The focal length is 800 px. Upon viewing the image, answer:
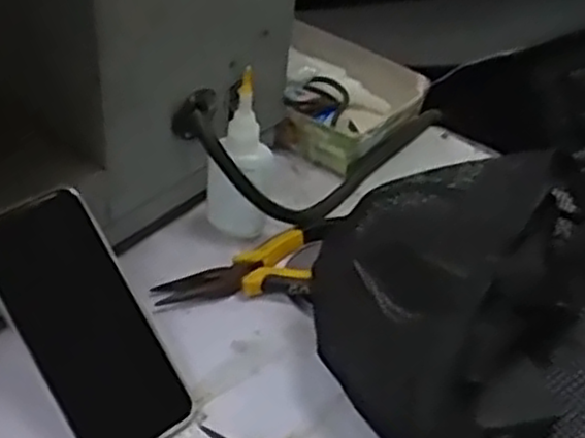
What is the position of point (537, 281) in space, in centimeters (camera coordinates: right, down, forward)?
(14.0, 3.7, 48.6)

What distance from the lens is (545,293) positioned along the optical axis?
0.483 metres

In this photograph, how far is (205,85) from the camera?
21.66 inches

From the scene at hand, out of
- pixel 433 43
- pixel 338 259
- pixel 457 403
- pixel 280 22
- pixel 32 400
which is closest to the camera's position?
pixel 457 403

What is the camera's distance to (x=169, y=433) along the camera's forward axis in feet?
1.541

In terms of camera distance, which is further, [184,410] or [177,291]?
[177,291]

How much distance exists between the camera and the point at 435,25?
1.297 m

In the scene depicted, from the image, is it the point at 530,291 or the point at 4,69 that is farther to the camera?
the point at 4,69

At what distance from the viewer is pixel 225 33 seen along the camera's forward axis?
1.769 ft

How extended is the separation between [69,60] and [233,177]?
0.139 meters

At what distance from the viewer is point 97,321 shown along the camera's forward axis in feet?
1.527

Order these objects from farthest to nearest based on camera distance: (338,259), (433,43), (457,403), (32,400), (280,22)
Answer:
1. (433,43)
2. (280,22)
3. (338,259)
4. (32,400)
5. (457,403)

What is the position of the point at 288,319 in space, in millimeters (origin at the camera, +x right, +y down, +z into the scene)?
(-3, 69, 546)

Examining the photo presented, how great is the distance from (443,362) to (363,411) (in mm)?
57

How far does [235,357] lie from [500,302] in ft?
0.546

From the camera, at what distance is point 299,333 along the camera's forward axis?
535 millimetres

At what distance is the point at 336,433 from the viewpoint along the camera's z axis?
1.578 ft

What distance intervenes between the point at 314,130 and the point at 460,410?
0.295m

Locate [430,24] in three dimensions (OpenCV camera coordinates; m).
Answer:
(0.213, -0.305, 1.302)

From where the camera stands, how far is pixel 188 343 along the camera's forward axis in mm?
521

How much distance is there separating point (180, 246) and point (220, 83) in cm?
12.2

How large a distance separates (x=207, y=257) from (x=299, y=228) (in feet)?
0.233

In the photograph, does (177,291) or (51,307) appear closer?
(51,307)
